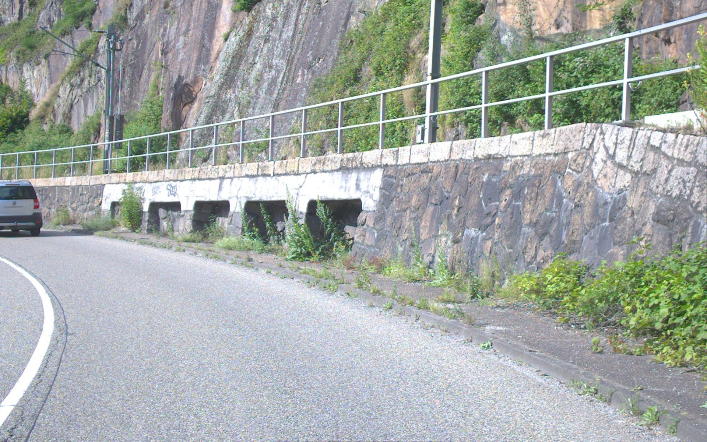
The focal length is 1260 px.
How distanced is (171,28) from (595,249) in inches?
2009

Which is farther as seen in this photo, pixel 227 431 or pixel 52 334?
pixel 52 334

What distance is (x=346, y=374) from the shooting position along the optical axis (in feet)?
35.9

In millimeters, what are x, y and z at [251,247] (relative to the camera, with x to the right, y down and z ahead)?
(-2238, 687, 28289)

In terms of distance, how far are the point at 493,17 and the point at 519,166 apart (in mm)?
18137

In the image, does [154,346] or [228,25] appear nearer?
[154,346]

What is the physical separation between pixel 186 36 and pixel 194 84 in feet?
8.70

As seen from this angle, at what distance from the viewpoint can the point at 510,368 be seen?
11171 millimetres

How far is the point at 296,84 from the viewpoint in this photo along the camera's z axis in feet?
160

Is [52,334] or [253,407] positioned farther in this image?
[52,334]

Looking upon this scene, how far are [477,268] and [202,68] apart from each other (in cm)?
4285

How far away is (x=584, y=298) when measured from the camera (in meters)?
12.5

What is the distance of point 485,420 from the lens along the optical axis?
28.6 ft

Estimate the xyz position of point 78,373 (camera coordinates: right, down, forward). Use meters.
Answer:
(-2.41, 1.38, 11.14)

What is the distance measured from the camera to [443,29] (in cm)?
3323

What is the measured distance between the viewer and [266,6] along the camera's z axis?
56023 millimetres

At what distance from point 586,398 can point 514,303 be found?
263 inches

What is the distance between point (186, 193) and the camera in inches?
1333

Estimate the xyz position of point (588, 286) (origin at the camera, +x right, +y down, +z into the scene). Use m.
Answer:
(2.64, 0.77, 14.01)

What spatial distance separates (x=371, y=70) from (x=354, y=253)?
794 inches

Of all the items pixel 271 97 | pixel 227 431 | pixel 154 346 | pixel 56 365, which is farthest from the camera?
pixel 271 97

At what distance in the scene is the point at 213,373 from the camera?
11.0 m

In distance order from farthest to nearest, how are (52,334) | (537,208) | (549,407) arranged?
(537,208) > (52,334) > (549,407)
